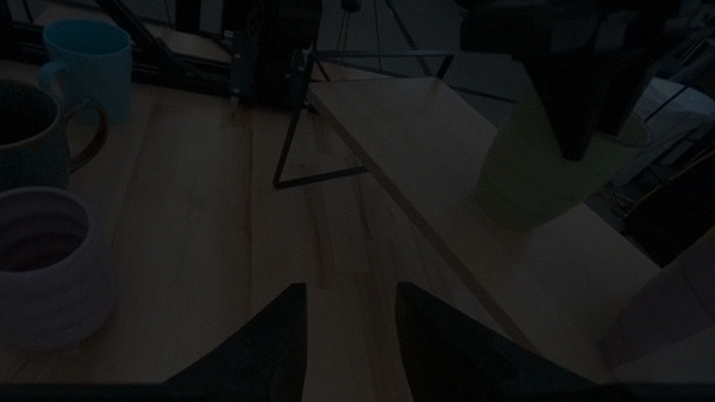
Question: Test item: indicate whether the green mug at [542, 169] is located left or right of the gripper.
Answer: Looks like right.

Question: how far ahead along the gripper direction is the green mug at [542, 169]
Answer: The green mug at [542, 169] is 18.8 centimeters ahead.

